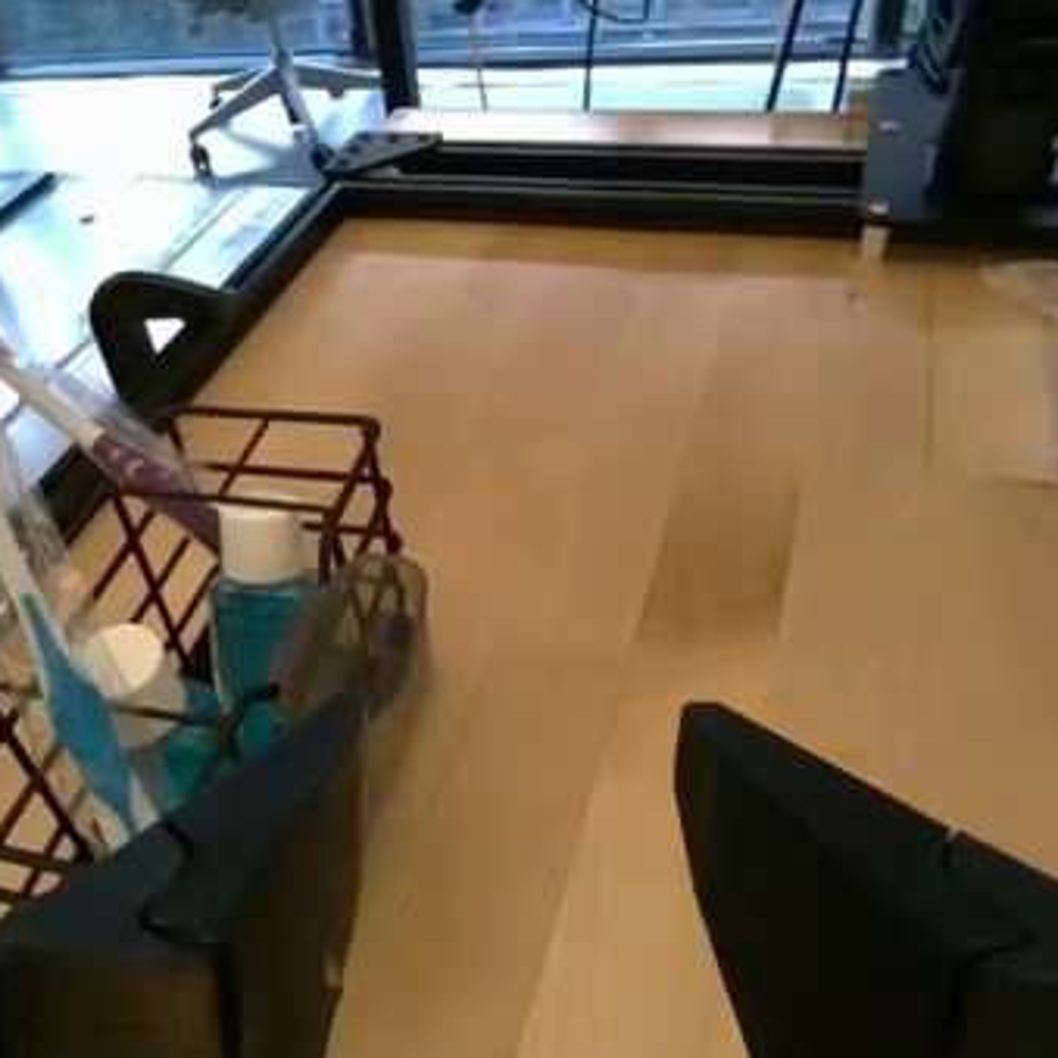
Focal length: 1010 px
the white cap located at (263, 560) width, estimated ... 0.8 inches.
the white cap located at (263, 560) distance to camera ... 10.8 inches.
